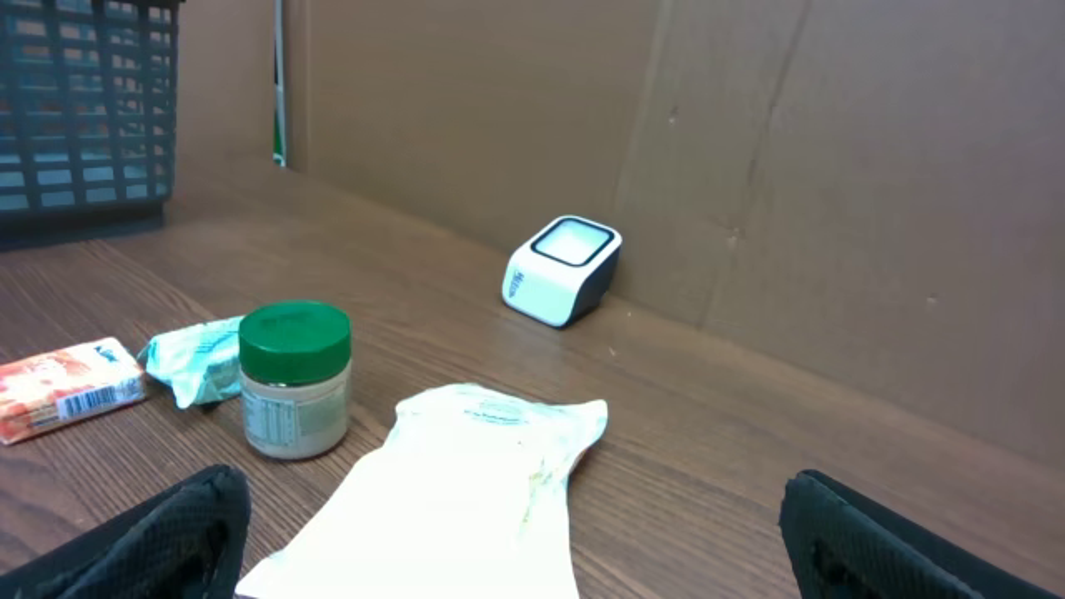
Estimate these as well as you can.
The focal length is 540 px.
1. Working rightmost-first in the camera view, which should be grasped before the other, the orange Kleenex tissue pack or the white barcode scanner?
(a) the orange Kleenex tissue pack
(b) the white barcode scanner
(b)
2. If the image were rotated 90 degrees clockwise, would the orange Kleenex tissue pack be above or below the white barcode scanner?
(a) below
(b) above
(b)
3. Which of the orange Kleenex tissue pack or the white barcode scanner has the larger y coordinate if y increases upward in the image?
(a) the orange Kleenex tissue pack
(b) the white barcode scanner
(b)
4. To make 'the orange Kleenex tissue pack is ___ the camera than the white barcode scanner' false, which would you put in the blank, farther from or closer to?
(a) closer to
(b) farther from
(b)
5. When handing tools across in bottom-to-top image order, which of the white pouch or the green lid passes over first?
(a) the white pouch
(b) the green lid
(a)
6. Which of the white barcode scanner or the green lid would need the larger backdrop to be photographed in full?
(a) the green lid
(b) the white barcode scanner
(b)
